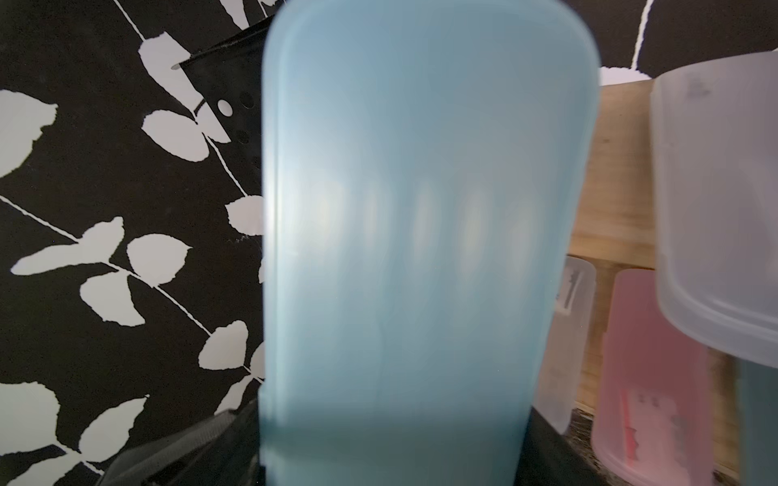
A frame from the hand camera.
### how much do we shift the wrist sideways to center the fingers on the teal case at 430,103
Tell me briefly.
Estimate: 0.009m right.

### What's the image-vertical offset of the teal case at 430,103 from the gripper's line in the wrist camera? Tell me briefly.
Shift 0.088m up to line up.

